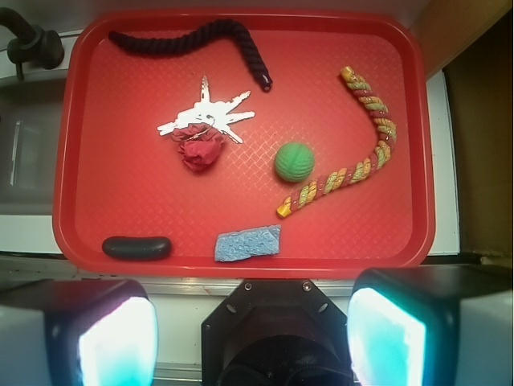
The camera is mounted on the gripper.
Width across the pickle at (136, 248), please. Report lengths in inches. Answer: 0.9
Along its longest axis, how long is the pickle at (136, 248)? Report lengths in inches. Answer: 2.8
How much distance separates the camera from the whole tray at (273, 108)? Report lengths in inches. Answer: 11.8
